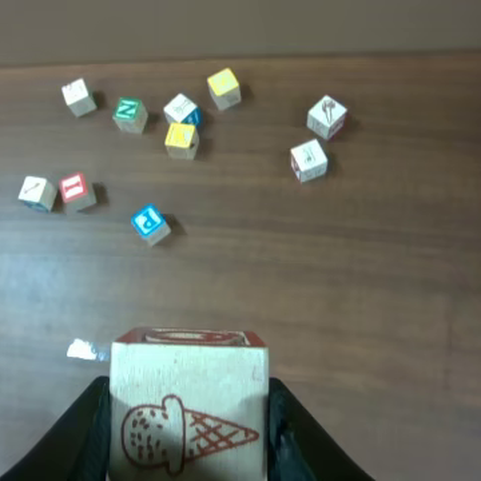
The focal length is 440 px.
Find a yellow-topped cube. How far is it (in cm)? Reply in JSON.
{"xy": [223, 82], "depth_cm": 51.4}
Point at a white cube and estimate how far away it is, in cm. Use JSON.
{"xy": [326, 114], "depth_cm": 47.5}
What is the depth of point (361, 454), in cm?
39.3
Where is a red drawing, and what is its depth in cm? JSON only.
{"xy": [173, 434], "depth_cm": 8.4}
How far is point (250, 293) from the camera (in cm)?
45.9
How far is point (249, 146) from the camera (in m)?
0.514
